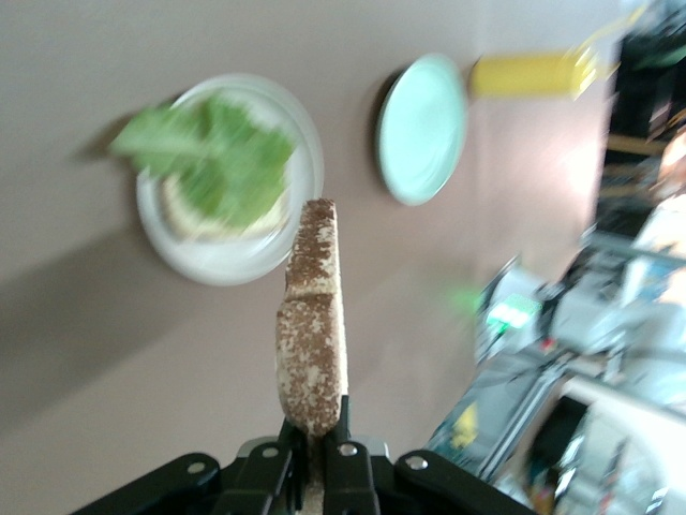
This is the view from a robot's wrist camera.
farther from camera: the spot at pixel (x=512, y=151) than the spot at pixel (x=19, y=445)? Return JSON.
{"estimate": true}
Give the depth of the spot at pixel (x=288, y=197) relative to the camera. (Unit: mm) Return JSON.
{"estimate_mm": 479}
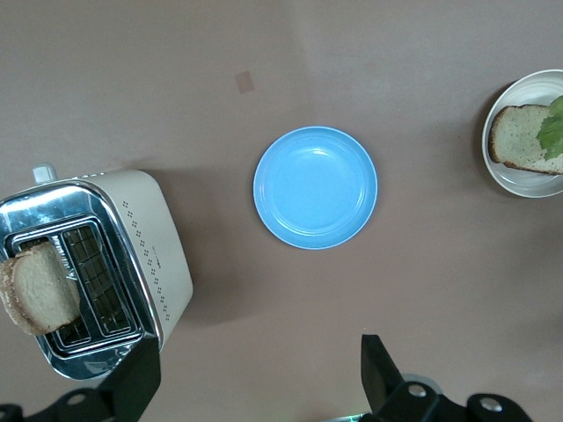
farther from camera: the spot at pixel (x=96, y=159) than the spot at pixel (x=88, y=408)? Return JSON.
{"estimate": true}
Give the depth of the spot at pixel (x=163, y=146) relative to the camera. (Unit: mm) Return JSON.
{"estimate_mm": 549}
